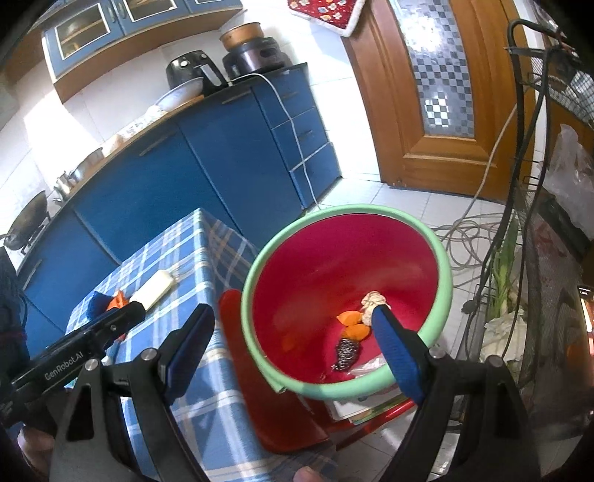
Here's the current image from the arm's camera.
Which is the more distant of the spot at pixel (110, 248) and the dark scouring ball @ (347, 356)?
The spot at pixel (110, 248) is deeper.
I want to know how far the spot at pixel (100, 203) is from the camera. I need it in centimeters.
52.8 centimeters or so.
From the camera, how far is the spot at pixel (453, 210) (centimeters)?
That's 89.6 centimeters.
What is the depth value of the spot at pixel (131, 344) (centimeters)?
24.4 centimeters.
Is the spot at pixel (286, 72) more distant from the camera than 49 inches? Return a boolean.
false
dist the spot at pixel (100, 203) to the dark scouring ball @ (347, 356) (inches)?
I get 32.0 inches.
